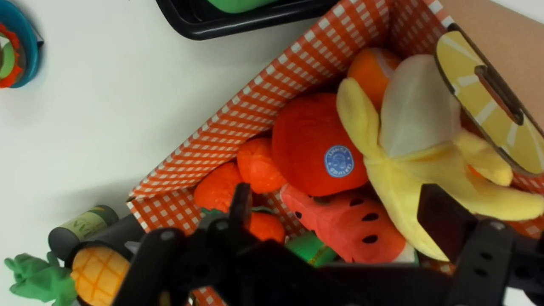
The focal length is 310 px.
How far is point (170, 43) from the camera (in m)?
0.32
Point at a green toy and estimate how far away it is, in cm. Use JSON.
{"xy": [44, 284], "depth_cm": 29.4}
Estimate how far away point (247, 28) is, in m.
0.27
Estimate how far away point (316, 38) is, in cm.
18.9
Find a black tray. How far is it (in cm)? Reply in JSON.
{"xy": [199, 21], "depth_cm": 29.5}
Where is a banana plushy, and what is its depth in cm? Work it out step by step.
Location: (420, 151)
Endpoints: (379, 196), (464, 130)
Size in pixels = sqrt((464 - 379)^2 + (196 - 130)^2) = 108 px
Actual size ≈ 6.0 cm
Depth = focal length * actual size / size in pixels = 310 * 6.0 / 108 = 17.2 cm
